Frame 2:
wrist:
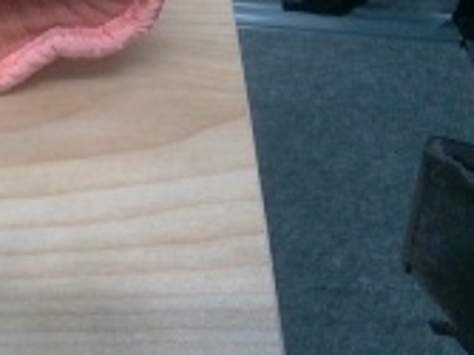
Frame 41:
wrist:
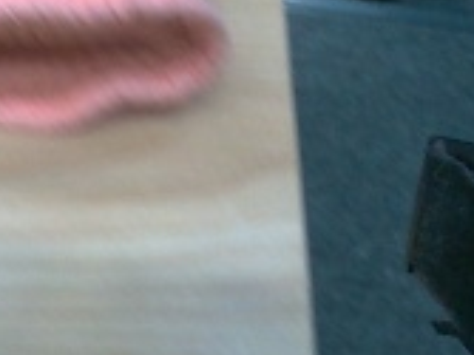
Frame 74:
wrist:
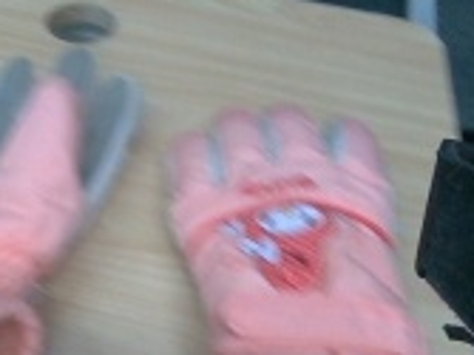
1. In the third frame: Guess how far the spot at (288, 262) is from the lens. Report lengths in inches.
10.3 inches
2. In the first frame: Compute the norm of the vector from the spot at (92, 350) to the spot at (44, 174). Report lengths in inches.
1.9 inches
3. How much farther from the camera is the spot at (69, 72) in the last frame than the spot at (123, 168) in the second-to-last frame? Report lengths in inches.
7.1 inches
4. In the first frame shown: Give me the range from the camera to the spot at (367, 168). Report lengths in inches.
41.5 inches
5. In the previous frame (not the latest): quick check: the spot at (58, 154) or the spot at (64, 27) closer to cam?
The spot at (64, 27)
